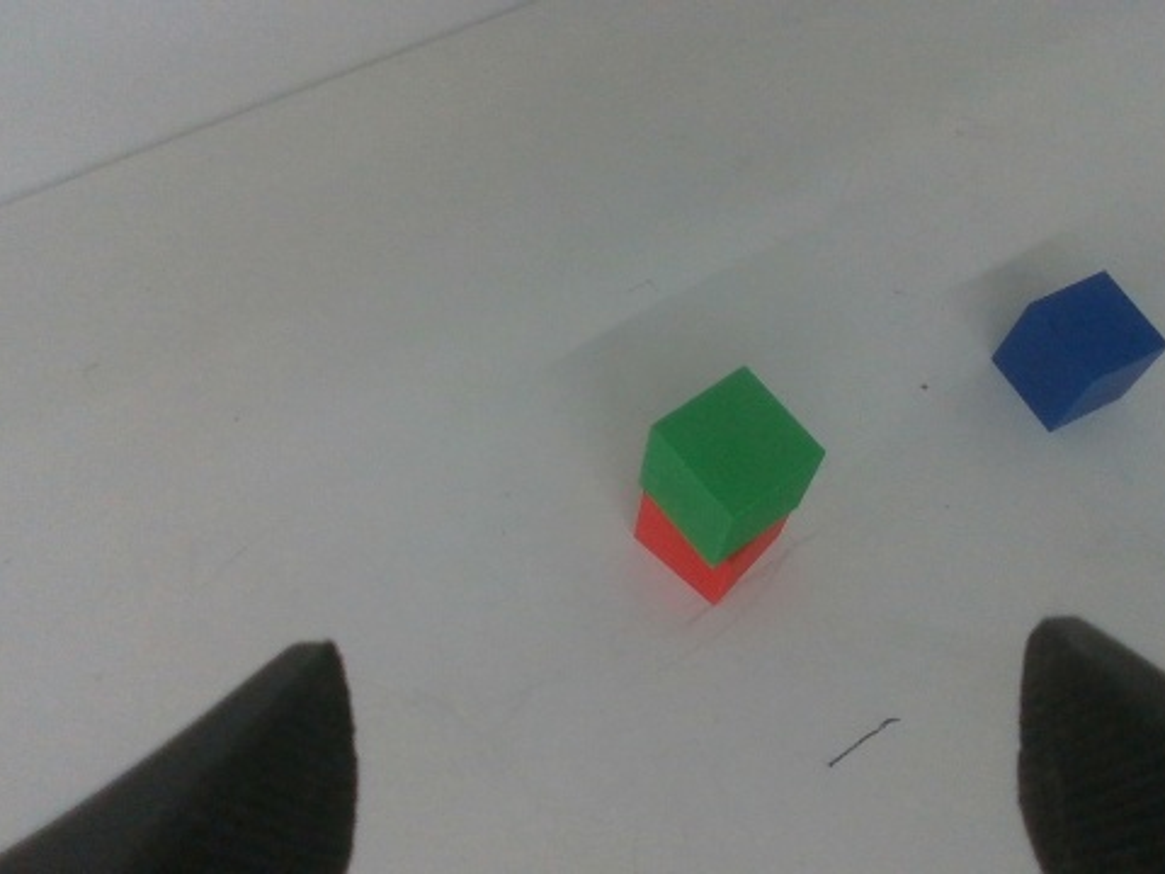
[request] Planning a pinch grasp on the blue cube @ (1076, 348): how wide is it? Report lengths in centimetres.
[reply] ~7.2 centimetres
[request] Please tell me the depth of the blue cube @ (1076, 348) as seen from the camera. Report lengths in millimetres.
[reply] ~527 millimetres
